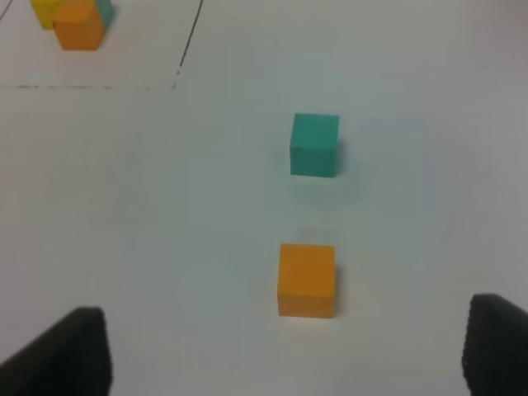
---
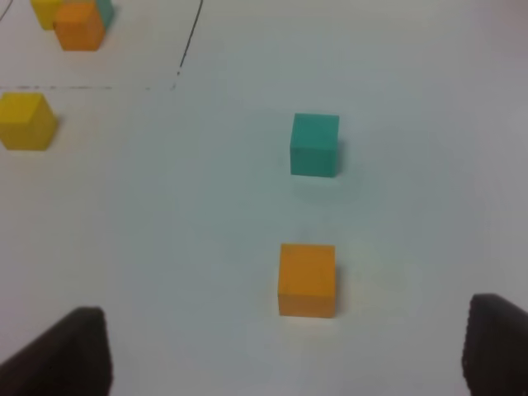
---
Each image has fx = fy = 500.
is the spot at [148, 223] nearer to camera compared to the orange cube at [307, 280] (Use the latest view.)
No.
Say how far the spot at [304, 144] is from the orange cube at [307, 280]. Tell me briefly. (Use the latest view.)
13cm
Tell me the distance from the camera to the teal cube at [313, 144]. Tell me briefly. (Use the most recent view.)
43cm from the camera.
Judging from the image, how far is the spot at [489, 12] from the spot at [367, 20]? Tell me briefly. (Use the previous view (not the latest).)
About 15cm, straight-line.
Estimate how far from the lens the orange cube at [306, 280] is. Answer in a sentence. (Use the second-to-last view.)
The orange cube at [306, 280] sits about 35cm away.
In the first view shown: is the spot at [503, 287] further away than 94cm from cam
No.
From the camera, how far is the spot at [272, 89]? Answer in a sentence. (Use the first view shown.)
I'd say 53cm.
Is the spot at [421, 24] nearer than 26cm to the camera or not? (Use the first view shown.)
No.
